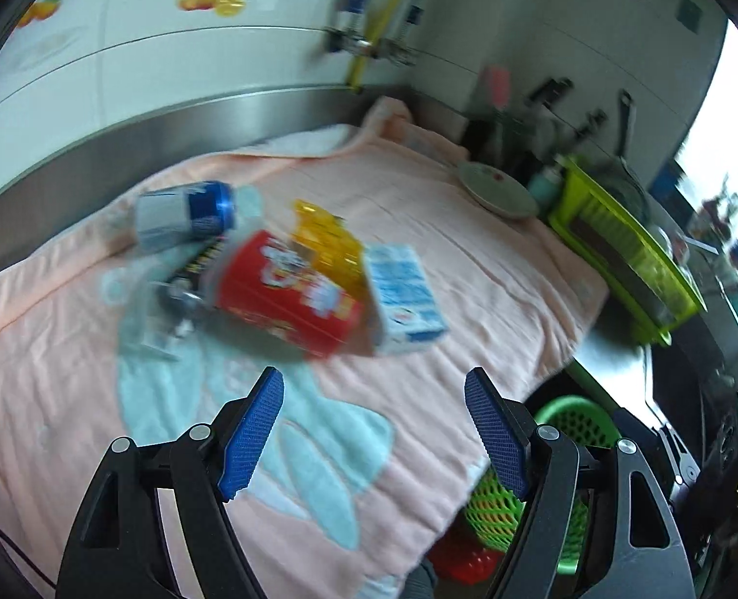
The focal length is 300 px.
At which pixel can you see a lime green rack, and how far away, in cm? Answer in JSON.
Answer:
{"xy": [626, 252], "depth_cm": 39.7}

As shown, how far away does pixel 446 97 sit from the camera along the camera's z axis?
0.560m

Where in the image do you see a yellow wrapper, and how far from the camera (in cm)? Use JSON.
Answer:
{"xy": [328, 243], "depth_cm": 27.4}

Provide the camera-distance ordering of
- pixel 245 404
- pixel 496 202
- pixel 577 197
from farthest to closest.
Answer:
1. pixel 496 202
2. pixel 577 197
3. pixel 245 404

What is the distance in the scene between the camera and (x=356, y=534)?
0.175 meters

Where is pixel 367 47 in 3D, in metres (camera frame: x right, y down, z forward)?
(-0.006, -0.404, 0.357)

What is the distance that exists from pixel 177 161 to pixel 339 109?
12.40 inches

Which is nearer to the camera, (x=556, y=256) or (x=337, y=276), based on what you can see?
(x=337, y=276)

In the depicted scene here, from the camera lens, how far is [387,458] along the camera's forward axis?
22.0cm

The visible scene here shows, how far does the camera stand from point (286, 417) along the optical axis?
0.725 feet

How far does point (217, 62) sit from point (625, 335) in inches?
33.36

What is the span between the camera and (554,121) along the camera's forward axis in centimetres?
58.4

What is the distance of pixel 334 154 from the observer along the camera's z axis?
1.553ft

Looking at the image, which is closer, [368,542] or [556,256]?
[368,542]

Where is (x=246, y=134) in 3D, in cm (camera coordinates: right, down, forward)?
(-18.8, -25.1, 38.0)

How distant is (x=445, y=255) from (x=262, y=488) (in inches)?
13.57

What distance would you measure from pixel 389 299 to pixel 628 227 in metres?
0.472

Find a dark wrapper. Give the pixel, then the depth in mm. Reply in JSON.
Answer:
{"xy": [197, 265], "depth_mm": 252}

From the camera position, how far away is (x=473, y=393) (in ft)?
0.356

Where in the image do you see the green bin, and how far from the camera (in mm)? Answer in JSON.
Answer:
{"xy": [582, 417], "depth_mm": 361}

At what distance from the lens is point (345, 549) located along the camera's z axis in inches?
6.49

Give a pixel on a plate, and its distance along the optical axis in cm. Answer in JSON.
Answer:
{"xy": [497, 188], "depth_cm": 57.2}

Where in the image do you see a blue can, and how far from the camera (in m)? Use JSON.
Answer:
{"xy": [188, 212], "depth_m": 0.247}
